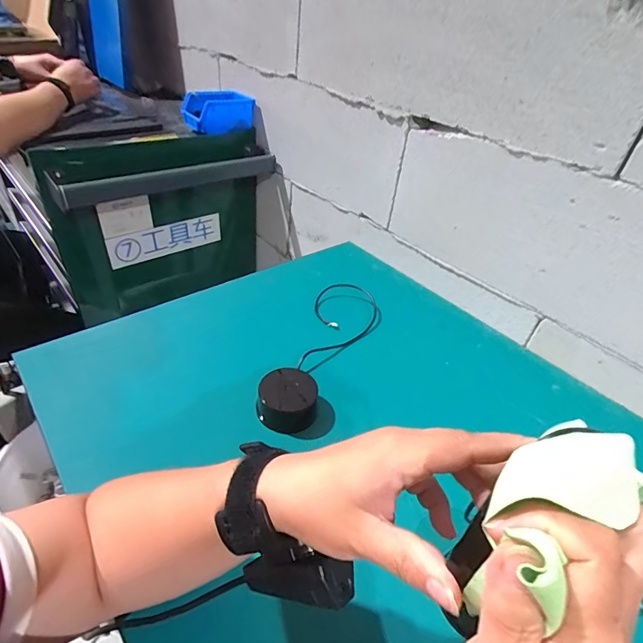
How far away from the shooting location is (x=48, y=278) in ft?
4.521

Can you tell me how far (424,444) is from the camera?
0.203 m

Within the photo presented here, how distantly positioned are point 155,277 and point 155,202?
43.6 centimetres

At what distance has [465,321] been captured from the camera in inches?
25.99

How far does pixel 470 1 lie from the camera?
1.675 feet

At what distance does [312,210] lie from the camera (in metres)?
0.883

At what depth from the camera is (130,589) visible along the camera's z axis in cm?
27.5

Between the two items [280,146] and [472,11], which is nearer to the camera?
[472,11]

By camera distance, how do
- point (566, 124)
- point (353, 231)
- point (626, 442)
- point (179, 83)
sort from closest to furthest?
point (626, 442)
point (566, 124)
point (353, 231)
point (179, 83)

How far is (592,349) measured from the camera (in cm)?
55.0

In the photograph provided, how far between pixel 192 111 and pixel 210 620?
896mm

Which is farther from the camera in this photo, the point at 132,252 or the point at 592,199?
the point at 132,252

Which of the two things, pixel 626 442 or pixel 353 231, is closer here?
pixel 626 442

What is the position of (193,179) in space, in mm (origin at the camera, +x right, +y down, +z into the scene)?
(-263, -292, 833)

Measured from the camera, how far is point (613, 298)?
0.512 metres

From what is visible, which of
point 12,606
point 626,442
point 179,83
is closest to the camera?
point 626,442

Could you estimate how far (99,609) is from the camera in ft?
0.901

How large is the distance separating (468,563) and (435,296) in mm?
569

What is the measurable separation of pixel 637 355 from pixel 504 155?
0.308 meters

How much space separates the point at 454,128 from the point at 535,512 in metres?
0.570

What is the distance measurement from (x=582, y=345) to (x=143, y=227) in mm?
844

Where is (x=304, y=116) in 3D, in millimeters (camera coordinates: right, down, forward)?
(-33, -401, 790)

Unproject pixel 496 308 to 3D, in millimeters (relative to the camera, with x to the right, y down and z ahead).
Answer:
(275, -20, 636)
